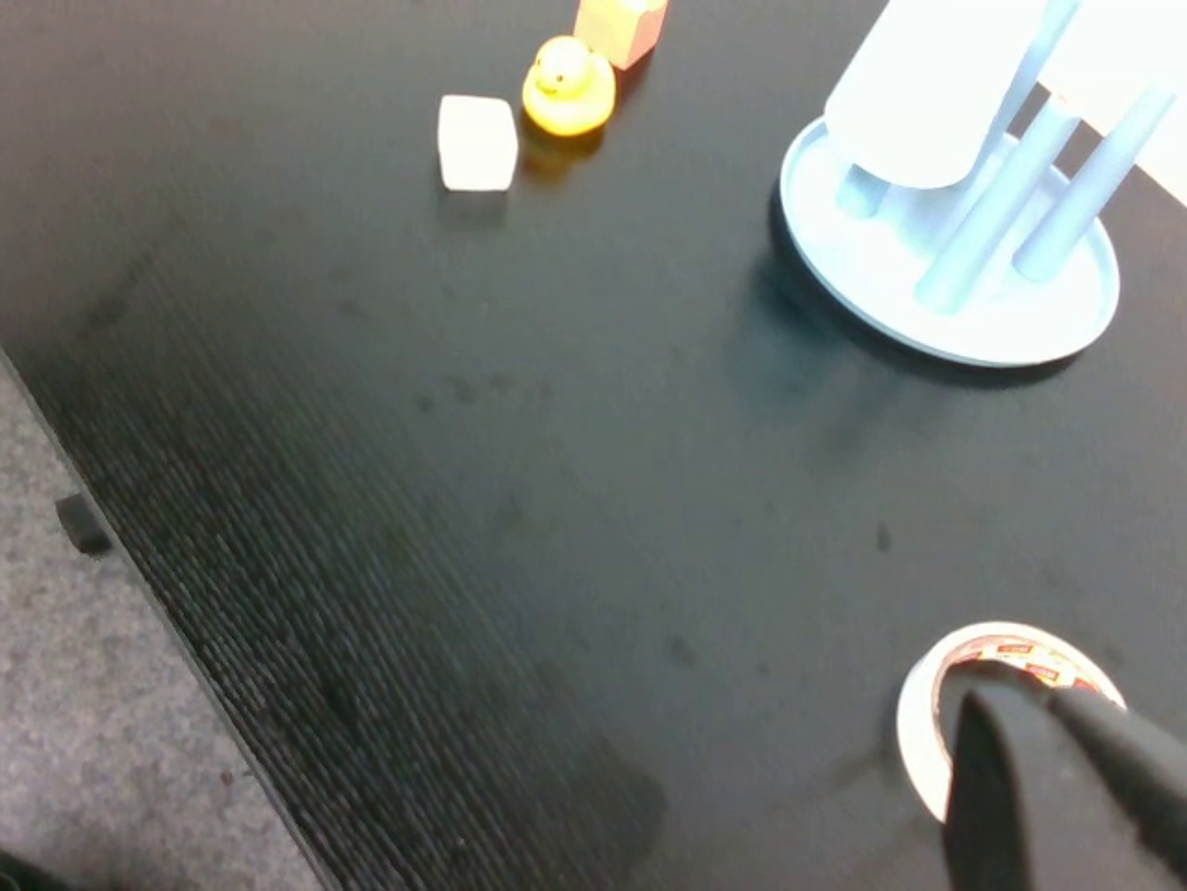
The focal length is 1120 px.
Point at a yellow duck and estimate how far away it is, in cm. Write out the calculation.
Position in the image: (570, 78)
Opposite edges: (530, 69), (613, 110)
Size in pixels = sqrt((613 - 530)**2 + (110 - 69)**2) = 93 px
Real size ~ 5.0 cm
Depth = focal length * real size / size in pixels = 1120 * 5.0 / 93 = 60.2 cm
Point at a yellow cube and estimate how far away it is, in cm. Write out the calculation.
Position in the image: (620, 41)
Opposite edges: (574, 35), (659, 35)
Size in pixels = 659 - 574 = 85 px
Real size ~ 5.0 cm
Depth = focal length * real size / size in pixels = 1120 * 5.0 / 85 = 65.9 cm
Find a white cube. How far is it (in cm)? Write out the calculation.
Position in the image: (475, 125)
Opposite edges: (477, 97), (477, 190)
Size in pixels = 190 - 97 = 93 px
Real size ~ 5.0 cm
Depth = focal length * real size / size in pixels = 1120 * 5.0 / 93 = 60.2 cm
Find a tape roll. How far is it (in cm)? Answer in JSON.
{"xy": [1015, 645], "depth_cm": 46.7}
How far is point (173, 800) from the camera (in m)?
1.01
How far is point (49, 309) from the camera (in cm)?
47.9
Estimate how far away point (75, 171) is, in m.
0.52
